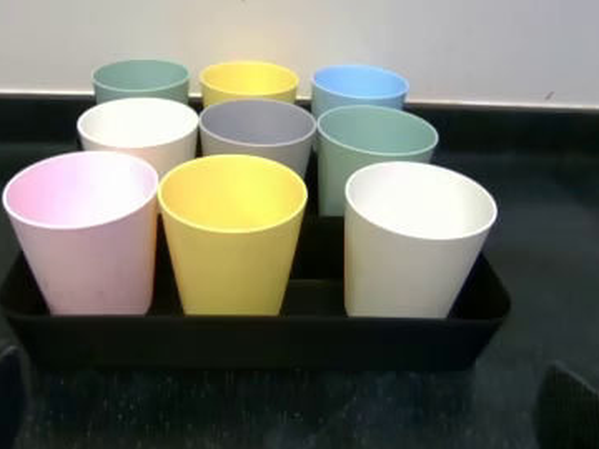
Query: Suppose the yellow cup at x=232, y=195 stays put and the pink cup at x=80, y=198 gets nudged toward it. Seen from the camera, does the pink cup at x=80, y=198 slide right or left?
(a) left
(b) right
Result: b
Query: If the pink cup at x=80, y=198 drifted to the right in the image and the yellow cup at x=232, y=195 didn't move, would the two get closer horizontally?
(a) no
(b) yes
Result: b
